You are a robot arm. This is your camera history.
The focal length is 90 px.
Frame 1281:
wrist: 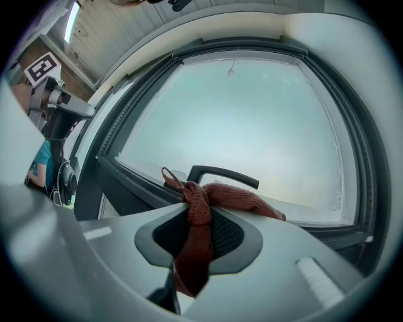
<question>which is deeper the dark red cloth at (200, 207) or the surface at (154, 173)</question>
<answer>The surface at (154, 173)</answer>
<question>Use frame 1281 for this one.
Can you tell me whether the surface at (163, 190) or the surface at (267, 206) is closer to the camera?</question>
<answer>The surface at (267, 206)</answer>
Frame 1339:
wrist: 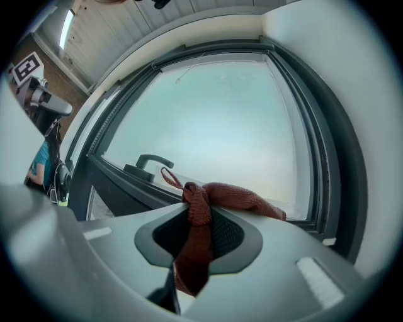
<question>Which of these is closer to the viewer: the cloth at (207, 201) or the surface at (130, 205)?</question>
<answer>The cloth at (207, 201)</answer>
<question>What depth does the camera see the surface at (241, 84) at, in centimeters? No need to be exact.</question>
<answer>30 centimeters</answer>
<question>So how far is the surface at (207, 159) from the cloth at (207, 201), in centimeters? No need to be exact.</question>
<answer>14 centimeters</answer>
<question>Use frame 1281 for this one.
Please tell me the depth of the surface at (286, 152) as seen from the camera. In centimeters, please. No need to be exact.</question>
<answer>17 centimeters</answer>
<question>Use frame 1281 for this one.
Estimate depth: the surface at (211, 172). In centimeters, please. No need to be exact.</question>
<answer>17 centimeters</answer>
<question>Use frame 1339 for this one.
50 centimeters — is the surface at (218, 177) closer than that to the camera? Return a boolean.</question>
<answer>True</answer>
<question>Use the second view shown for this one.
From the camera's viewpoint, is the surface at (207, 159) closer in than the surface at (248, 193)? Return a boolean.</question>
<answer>False</answer>
